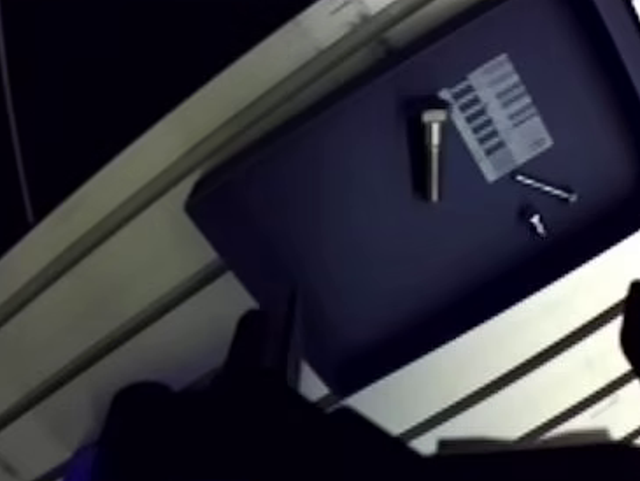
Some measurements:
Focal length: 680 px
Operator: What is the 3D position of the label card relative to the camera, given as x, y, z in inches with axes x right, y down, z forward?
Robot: [2.7, -2.0, 11.7]
